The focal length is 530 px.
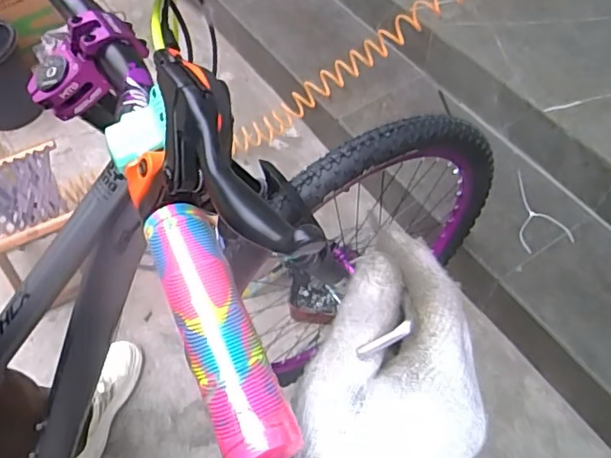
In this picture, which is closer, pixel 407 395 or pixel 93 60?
pixel 407 395

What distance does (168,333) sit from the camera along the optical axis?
4.100ft

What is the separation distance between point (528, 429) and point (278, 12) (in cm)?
131.7

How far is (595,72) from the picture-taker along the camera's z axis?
1.251m

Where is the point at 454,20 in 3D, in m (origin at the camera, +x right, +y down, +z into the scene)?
(0.388, -0.544, 1.395)

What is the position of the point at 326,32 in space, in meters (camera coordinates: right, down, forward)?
(0.063, -0.589, 1.599)

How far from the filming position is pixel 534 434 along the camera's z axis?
43.29 inches

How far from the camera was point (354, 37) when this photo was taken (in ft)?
5.131

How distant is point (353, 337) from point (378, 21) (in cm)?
147.3

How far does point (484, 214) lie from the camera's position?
4.074ft

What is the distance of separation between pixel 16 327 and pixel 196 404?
2.300 feet

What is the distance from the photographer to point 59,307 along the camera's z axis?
125.8cm

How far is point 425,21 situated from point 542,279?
71.1cm

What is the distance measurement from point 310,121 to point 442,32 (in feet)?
1.350

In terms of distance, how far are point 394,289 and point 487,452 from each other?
954 millimetres

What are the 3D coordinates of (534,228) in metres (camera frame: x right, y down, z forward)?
(0.520, -0.001, 1.213)

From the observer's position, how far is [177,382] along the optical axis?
1.245m

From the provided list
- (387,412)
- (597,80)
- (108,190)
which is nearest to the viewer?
(387,412)

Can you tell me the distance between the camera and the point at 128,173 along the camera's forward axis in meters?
0.278

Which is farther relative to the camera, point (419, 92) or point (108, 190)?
point (419, 92)

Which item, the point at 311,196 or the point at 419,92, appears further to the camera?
the point at 419,92

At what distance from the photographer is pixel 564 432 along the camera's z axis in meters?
1.118

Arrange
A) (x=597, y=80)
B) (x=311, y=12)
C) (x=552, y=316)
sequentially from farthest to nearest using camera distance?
(x=311, y=12) > (x=597, y=80) > (x=552, y=316)
